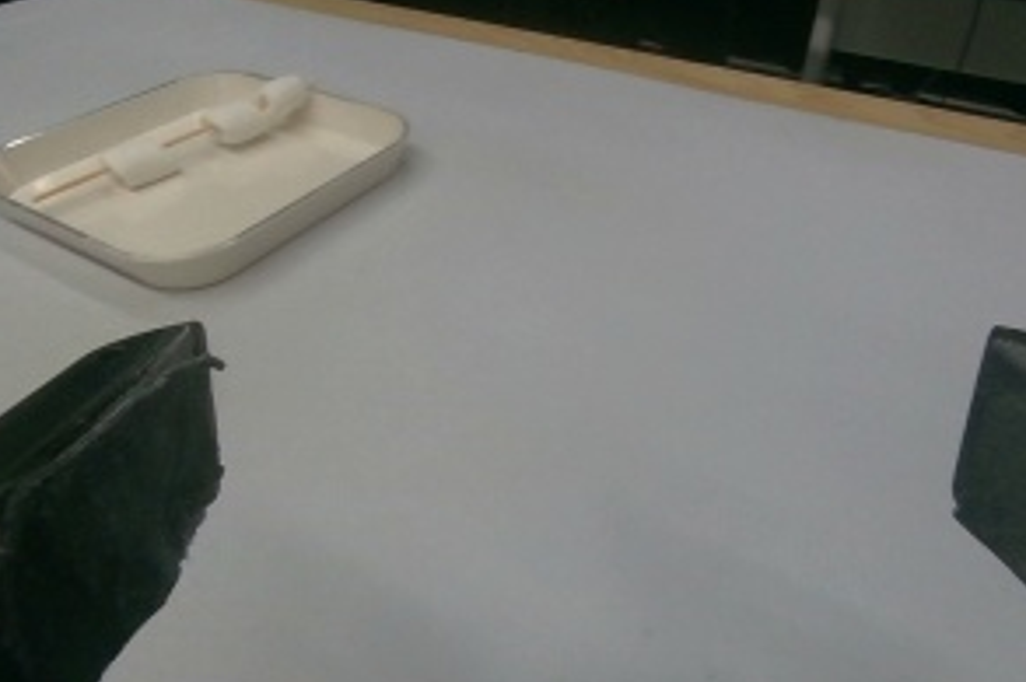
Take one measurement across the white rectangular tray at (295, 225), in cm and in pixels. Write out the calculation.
True span: about 15.6 cm
Edge pixels: (49, 237), (378, 108)
Span in the image = sqrt((378 - 49)^2 + (237 - 108)^2) = 353 px
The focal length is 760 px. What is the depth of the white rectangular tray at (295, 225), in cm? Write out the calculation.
Depth = focal length * true span / span in the image = 760 * 15.6 / 353 = 33.6 cm
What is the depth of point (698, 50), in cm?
180.6
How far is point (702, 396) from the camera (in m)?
0.24
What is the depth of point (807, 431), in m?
0.23
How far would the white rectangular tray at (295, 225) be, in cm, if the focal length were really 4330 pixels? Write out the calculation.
Depth = focal length * true span / span in the image = 4330 * 15.6 / 353 = 191.4 cm
